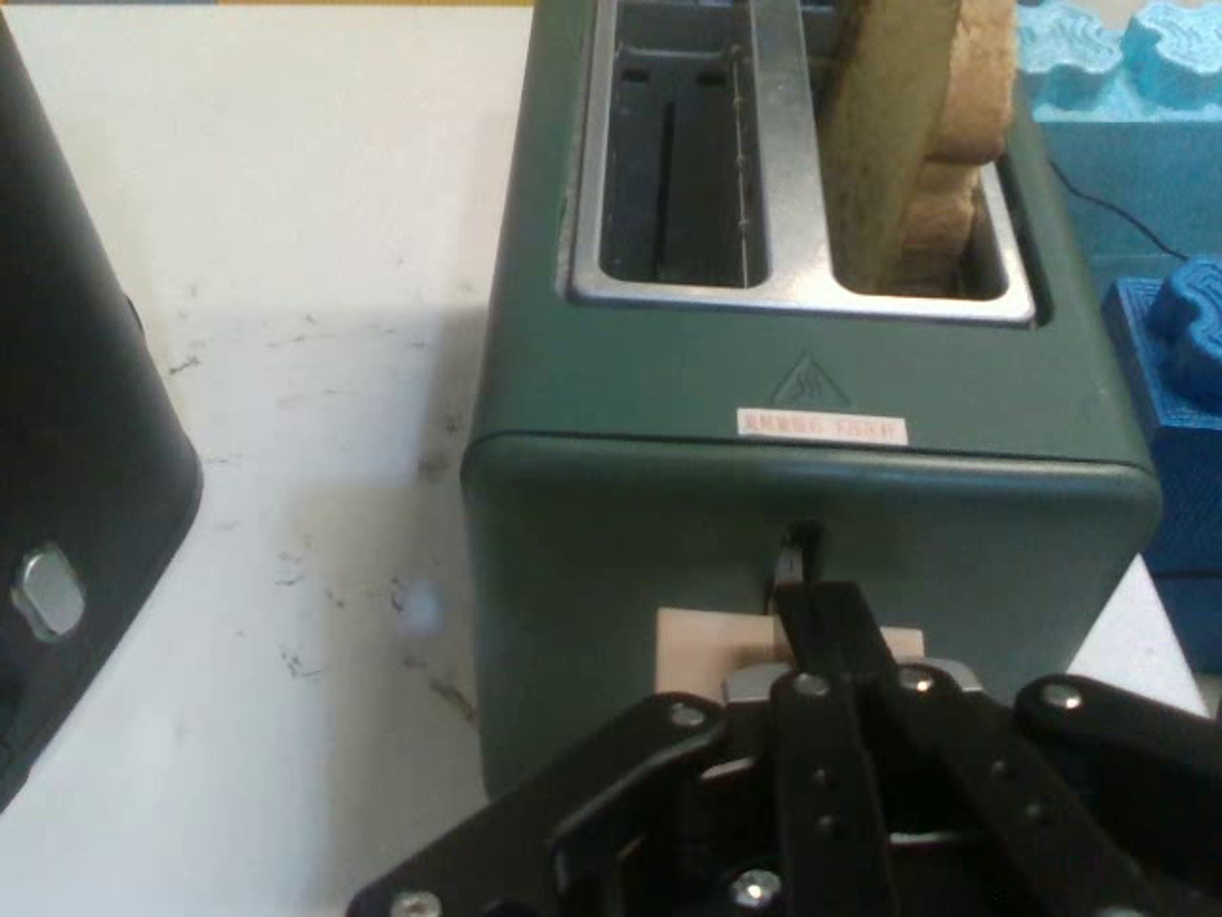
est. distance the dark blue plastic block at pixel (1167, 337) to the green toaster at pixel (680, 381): 691 millimeters
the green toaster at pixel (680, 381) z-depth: 210 millimeters
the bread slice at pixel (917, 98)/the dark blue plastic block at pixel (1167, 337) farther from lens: the dark blue plastic block
